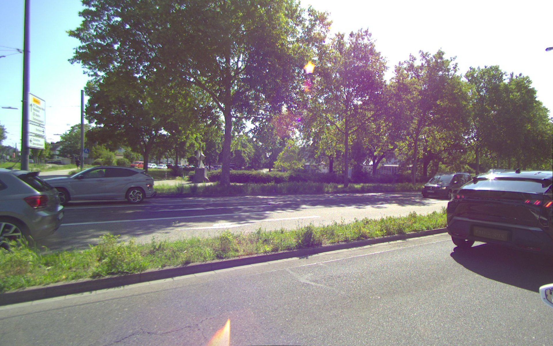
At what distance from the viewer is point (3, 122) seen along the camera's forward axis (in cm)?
4050

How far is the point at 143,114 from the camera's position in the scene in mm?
30147

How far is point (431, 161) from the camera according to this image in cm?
5740

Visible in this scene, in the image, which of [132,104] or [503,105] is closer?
[132,104]

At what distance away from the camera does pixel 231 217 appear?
8544 mm

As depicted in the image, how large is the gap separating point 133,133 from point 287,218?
2724 centimetres

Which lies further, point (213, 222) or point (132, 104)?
point (132, 104)

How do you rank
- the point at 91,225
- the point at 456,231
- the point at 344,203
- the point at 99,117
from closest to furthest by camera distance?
1. the point at 456,231
2. the point at 91,225
3. the point at 344,203
4. the point at 99,117

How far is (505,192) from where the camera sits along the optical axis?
14.2ft

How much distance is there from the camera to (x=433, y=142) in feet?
120

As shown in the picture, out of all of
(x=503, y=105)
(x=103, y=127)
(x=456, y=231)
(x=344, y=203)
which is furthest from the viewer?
(x=503, y=105)

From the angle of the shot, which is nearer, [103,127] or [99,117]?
[103,127]

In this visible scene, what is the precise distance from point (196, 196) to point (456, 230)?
1238cm

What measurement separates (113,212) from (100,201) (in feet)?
10.7

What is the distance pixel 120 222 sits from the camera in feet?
24.2

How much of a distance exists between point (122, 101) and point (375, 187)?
1075 inches

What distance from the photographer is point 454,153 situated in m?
53.5

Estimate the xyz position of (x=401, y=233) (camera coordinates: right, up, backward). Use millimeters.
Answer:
(3000, -1359, -6907)

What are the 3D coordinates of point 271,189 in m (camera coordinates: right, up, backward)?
(-0.48, -0.97, -19.32)

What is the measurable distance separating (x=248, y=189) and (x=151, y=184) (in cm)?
699

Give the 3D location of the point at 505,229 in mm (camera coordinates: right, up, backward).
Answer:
(3450, -790, -4316)

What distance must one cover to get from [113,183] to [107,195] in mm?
529

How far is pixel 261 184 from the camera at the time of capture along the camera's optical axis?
19200mm
